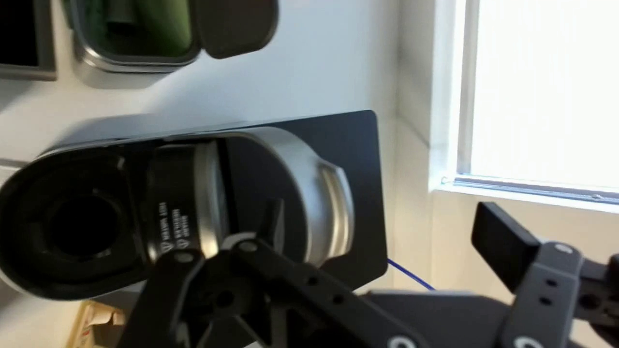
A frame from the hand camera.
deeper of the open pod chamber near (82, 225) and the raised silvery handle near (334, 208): The open pod chamber
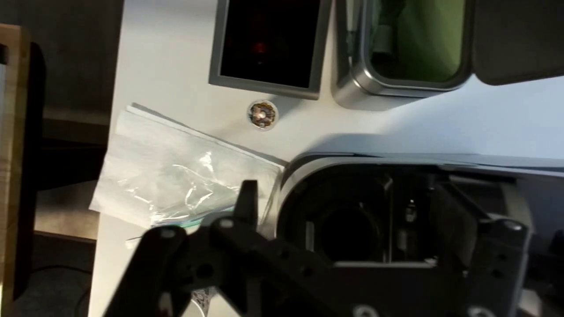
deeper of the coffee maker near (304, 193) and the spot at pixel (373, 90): The spot at pixel (373, 90)
